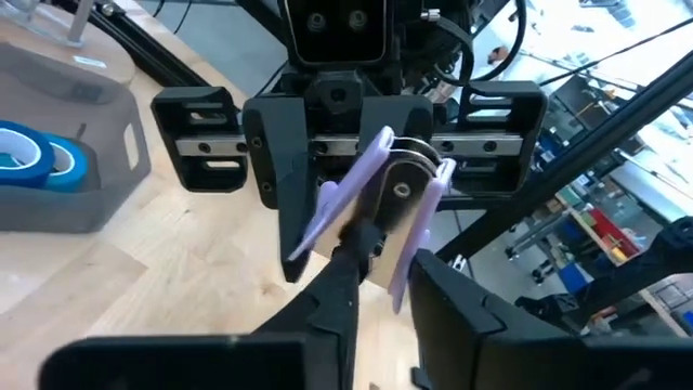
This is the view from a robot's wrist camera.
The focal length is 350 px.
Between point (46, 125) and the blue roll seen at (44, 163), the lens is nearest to the blue roll seen at (44, 163).
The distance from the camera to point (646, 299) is 2.929 meters.
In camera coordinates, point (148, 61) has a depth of 0.540 meters.
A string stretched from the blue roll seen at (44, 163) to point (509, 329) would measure 0.344 meters.
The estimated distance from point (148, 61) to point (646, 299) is 3.850 meters.
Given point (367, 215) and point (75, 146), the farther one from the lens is point (75, 146).
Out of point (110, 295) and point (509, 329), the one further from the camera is point (110, 295).
